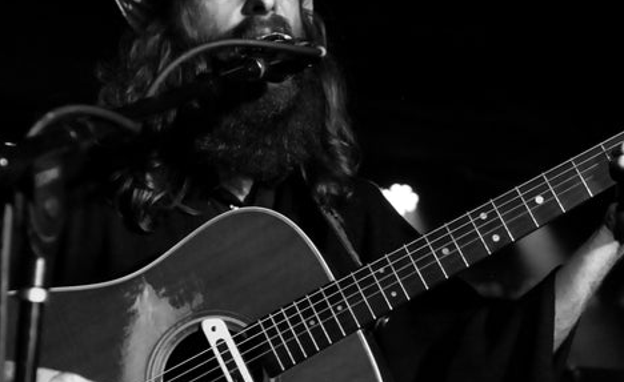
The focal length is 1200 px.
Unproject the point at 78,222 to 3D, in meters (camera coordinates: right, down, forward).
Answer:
(-0.47, 0.07, 2.50)

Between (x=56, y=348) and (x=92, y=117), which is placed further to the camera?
(x=56, y=348)

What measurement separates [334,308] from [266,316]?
0.45 feet

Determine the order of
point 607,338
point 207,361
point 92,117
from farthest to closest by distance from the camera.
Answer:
1. point 607,338
2. point 207,361
3. point 92,117

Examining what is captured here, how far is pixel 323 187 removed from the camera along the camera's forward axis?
8.36 ft

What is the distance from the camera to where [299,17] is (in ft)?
8.91

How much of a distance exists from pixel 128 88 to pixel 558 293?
45.6 inches

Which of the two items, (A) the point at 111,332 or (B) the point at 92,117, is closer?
(B) the point at 92,117

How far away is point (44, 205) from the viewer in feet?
5.74

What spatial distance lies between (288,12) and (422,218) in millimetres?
7975

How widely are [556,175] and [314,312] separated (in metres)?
0.53

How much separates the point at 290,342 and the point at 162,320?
0.88 ft

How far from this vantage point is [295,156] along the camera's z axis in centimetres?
256

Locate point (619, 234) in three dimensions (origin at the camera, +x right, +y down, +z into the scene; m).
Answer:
(0.58, 0.08, 2.23)

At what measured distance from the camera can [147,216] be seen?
2.46m

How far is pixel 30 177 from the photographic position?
1.76 metres

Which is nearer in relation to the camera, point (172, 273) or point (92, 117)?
point (92, 117)

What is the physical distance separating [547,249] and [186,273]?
353 inches

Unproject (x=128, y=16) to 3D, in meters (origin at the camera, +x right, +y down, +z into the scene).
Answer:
(-0.45, -0.42, 3.05)

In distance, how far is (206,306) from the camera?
7.72 ft

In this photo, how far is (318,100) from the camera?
271cm

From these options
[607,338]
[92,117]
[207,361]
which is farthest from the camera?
[607,338]

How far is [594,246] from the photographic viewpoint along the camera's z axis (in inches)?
88.6
